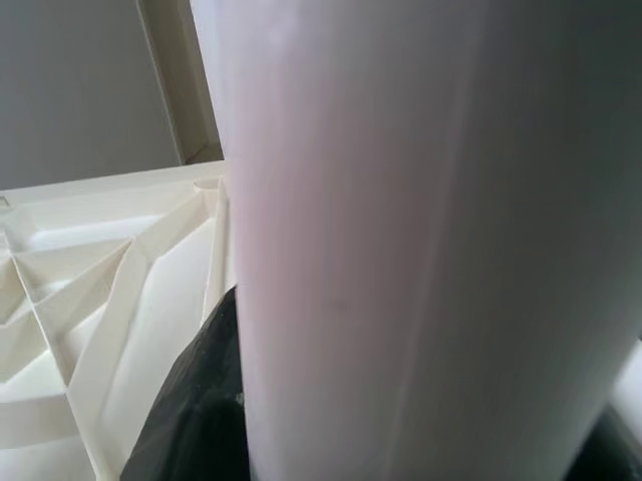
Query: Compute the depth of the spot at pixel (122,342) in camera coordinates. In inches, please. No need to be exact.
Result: ~13 in
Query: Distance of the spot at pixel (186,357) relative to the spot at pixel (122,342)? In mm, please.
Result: ~291 mm
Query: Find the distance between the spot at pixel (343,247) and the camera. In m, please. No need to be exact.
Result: ~0.05 m
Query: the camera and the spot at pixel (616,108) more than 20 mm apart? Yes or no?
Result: yes
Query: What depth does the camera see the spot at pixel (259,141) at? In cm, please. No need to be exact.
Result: ~6 cm
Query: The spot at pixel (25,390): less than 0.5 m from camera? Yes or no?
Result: yes
